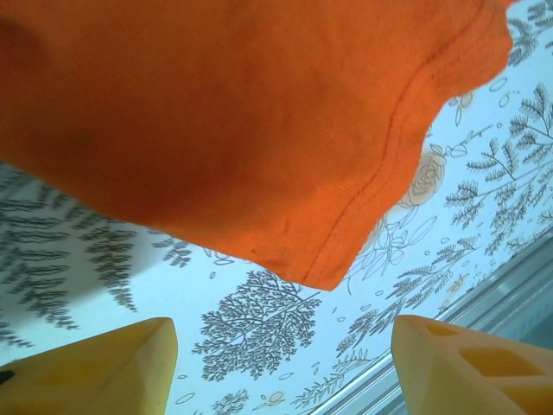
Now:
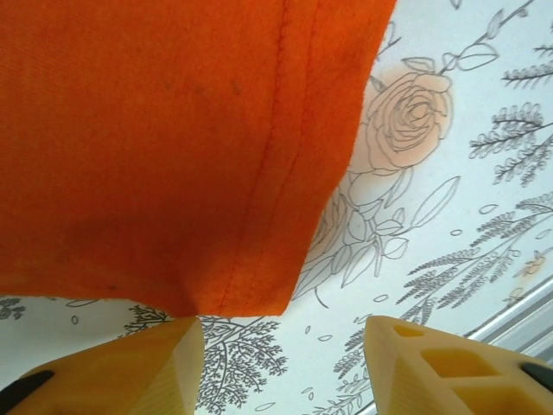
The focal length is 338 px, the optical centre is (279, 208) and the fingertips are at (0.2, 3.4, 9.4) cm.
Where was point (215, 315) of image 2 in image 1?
[299, 283]
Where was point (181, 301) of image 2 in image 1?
[285, 269]
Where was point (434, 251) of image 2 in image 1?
[414, 263]
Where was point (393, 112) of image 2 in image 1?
[419, 172]
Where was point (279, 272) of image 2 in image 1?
[343, 258]
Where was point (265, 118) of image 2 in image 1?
[376, 159]
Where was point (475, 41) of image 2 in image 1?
[460, 143]
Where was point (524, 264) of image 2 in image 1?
[453, 282]
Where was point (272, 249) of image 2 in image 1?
[345, 240]
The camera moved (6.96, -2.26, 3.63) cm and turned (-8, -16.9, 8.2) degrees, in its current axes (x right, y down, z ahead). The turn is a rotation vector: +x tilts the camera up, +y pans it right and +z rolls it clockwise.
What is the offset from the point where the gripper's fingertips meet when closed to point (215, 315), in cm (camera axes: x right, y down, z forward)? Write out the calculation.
Match in image 1: (299, 283)
Lens distortion: small
With the camera's turn undone = (299, 283) rotated by (8, 16.9, -8.2) degrees = (410, 227)
Disparity in x = 410 - 215 = 195 px
Pixels from centre = 410 - 279 = 131 px
Depth = (focal length * move right - pixels from centre * move ahead) / disparity = (338 * 6.96 - 131 * 3.63) / 195 = (2352.48 - 475.53) / 195 = 1876.95 / 195 = 9.6 cm
Right of the camera = (x - centre x) * depth / focal length = (215 - 279) * 9.6 / 338 = -1.8 cm
Down from the camera = (y - centre y) * depth / focal length = (315 - 208) * 9.6 / 338 = 3.0 cm
From the fingertips = (right, down, depth) - fingertips = (-1.8, 3.0, 9.6) - (0.2, 3.4, 9.4) = (-2.0, -0.4, 0.2) cm
If I closed now, would that point be between the fingertips? maybe
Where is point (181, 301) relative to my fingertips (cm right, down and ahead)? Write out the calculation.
Match in image 1: (285, 269)
Lens distortion: small
With the camera's turn undone = (285, 269) rotated by (8, 16.9, -8.2) degrees = (393, 214)
Disparity in x = 393 - 181 = 212 px
Pixels from centre = 393 - 279 = 114 px
Depth = (focal length * move right - pixels from centre * move ahead) / disparity = (338 * 6.96 - 114 * 3.63) / 212 = (2352.48 - 413.82) / 212 = 1938.66 / 212 = 9.1 cm
Right of the camera = (x - centre x) * depth / focal length = (181 - 279) * 9.1 / 338 = -2.6 cm
Down from the camera = (y - centre y) * depth / focal length = (301 - 208) * 9.1 / 338 = 2.5 cm
From the fingertips = (right, down, depth) - fingertips = (-2.6, 2.5, 9.1) - (0.2, 3.4, 9.4) = (-2.8, -0.9, -0.3) cm
If I closed now, would that point be between the fingertips? maybe
